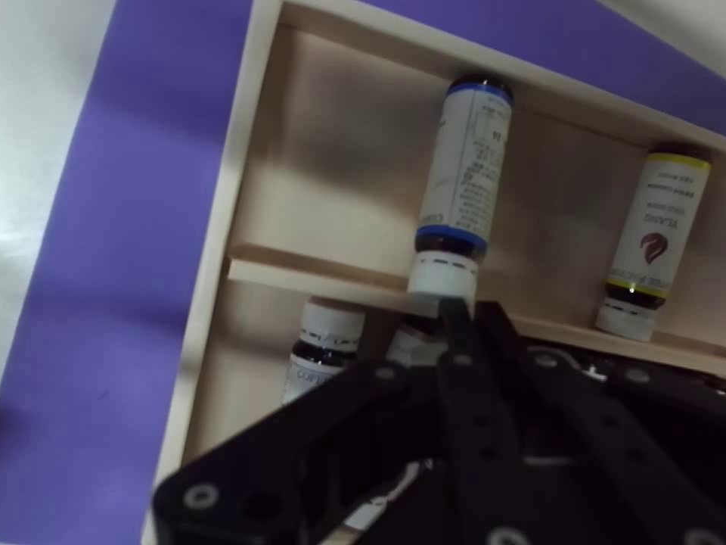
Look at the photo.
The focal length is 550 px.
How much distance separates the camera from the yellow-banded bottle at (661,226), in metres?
0.214m

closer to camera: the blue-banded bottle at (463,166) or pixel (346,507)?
Pixel (346,507)

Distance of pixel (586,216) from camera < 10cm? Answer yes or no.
No

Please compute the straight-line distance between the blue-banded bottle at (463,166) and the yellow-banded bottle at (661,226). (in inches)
3.6in

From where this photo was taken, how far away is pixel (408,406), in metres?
0.120m

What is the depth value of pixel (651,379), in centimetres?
11.7cm

